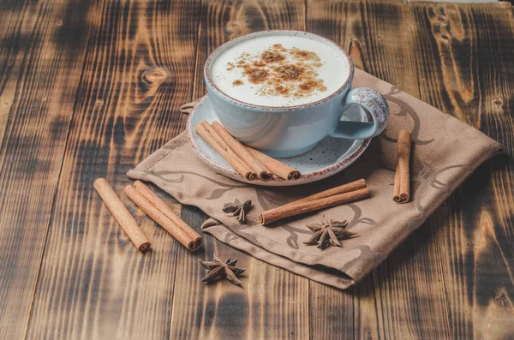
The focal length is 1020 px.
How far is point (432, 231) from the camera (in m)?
0.730
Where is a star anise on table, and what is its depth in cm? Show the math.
Location: (328, 233)
Edge pixels: (303, 242), (356, 234)
Span in pixels = √((356 − 303)² + (242 − 234)²) = 54 px
True span ≈ 3.7 cm
Distance = focal length × true span ÷ span in pixels = 1020 × 3.7 ÷ 54 = 69.9 cm
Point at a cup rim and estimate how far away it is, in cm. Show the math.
Location: (276, 108)
Edge pixels: (204, 74), (353, 72)
Span in pixels = √((353 − 204)² + (74 − 72)²) = 149 px
True span ≈ 10.9 cm
Distance = focal length × true span ÷ span in pixels = 1020 × 10.9 ÷ 149 = 74.6 cm
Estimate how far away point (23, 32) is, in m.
0.954
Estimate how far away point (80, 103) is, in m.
0.864
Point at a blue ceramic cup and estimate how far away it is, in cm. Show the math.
Location: (298, 117)
Edge pixels: (212, 105), (387, 116)
Span in pixels = √((387 − 212)² + (116 − 105)²) = 175 px
True span ≈ 12.7 cm
Distance = focal length × true span ÷ span in pixels = 1020 × 12.7 ÷ 175 = 74.0 cm
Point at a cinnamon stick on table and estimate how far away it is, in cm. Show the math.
Location: (310, 205)
Edge pixels: (259, 218), (368, 192)
Span in pixels = √((368 − 259)² + (218 − 192)²) = 112 px
True span ≈ 8.1 cm
Distance = focal length × true span ÷ span in pixels = 1020 × 8.1 ÷ 112 = 73.8 cm
